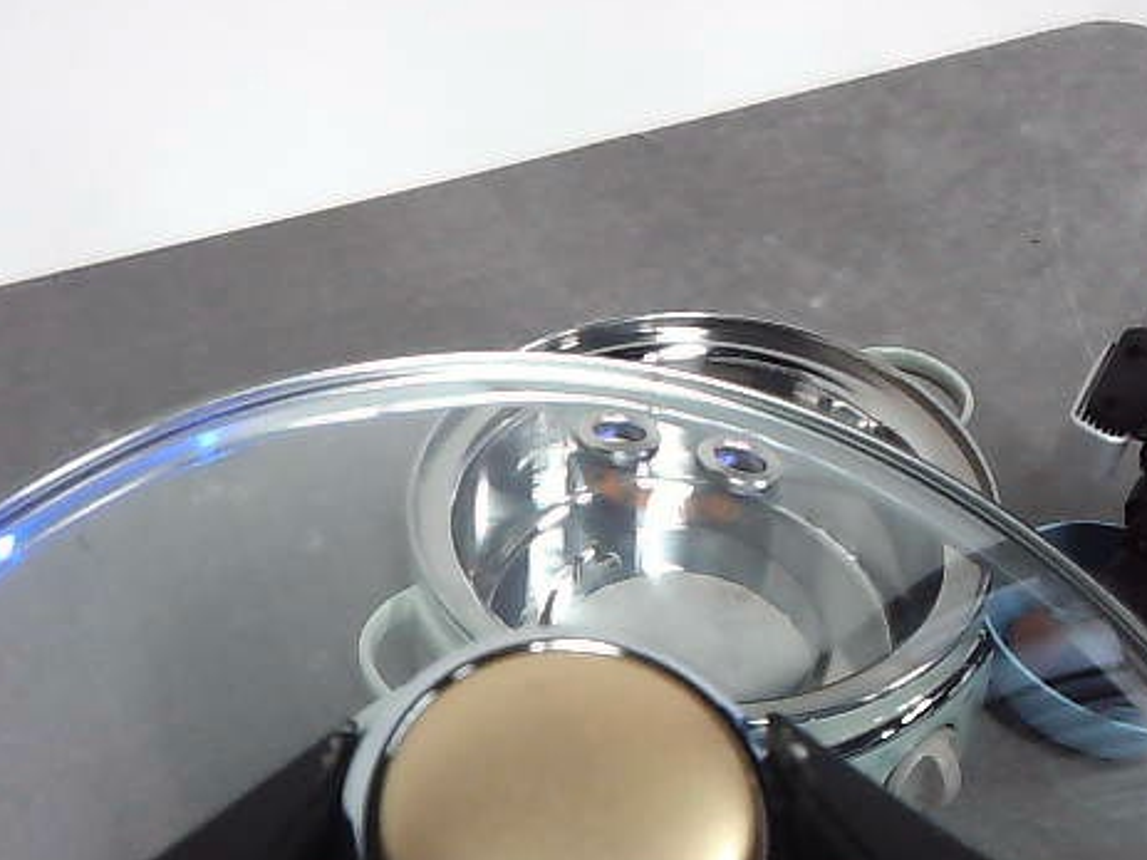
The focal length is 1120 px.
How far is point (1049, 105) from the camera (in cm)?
95.8
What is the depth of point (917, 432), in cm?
49.5
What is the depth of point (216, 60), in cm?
76.9
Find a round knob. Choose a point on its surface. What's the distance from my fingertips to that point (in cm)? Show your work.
Where the fingertips would meet: pixel (562, 754), depth ≈ 13.3 cm
Round knob: pixel (571, 809), depth ≈ 10.1 cm
Forward = object depth − fingertip depth = 10.1 − 13.3 = -3.2 cm
Right of the fingertips ≈ 0.1 cm
Down from the fingertips ≈ -0.1 cm
Distance = √(forward² + right² + down²) = √((-3.2)² + 0.1² + (-0.1)²) = 3.2 cm
